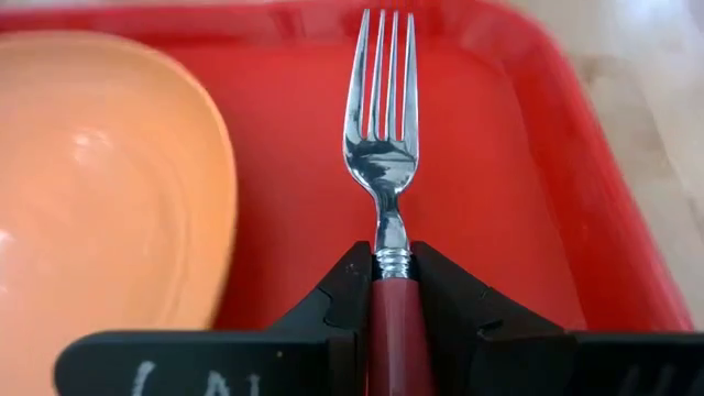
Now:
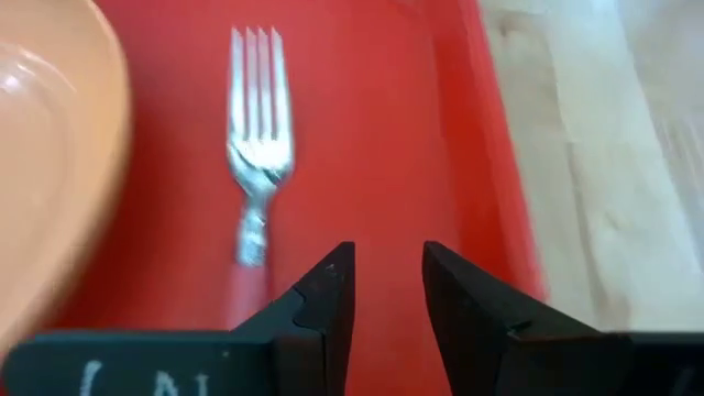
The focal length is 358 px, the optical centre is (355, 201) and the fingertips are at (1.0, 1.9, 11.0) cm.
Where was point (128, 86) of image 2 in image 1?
[233, 156]
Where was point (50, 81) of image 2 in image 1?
[146, 148]
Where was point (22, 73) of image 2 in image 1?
[121, 141]
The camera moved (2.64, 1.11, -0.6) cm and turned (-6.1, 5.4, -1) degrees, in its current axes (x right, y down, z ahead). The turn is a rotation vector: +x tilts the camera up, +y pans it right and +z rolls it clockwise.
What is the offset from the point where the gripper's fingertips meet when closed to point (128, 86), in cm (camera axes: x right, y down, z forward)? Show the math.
In image 1: (233, 156)
Lens distortion: small
Without the rotation = (233, 156) rotated by (6.1, -5.4, 1) degrees = (192, 111)
Parallax in x = 192 - 128 = 64 px
Pixels from centre = 192 - 355 = -163 px
Depth = (focal length · move right - pixels from centre · move ahead) / parallax = (358 · 2.64 - (-163) · (-0.6)) / 64 = (945.12 - 97.8) / 64 = 847.32 / 64 = 13.2 cm
Right of the camera = (x - centre x) · depth / focal length = (128 - 355) · 13.2 / 358 = -8.4 cm
Down from the camera = (y - centre y) · depth / focal length = (86 - 201) · 13.2 / 358 = -4.2 cm
Offset = (right, down, depth) - fingertips = (-8.4, -4.2, 13.2) - (1.0, 1.9, 11.0) = (-9.4, -6.1, 2.2) cm
Would closing now pinch that exact spot? no
